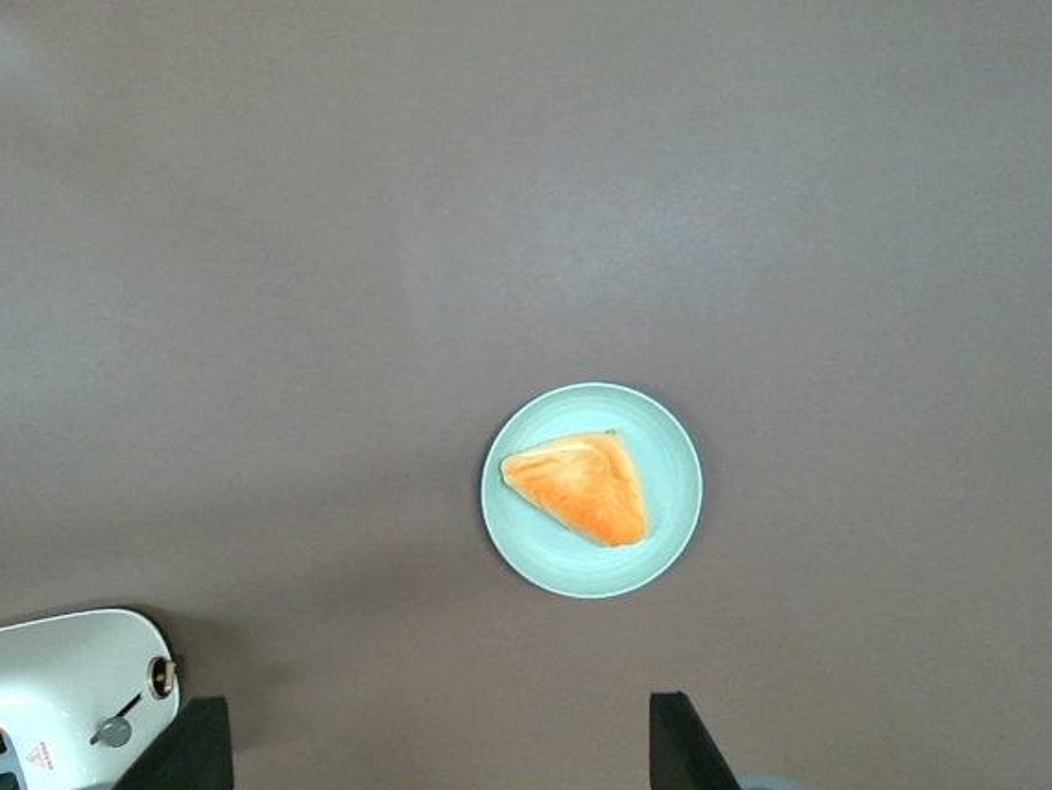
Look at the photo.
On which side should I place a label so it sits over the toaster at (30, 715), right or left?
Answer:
left
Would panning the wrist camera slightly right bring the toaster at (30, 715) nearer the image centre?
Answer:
no
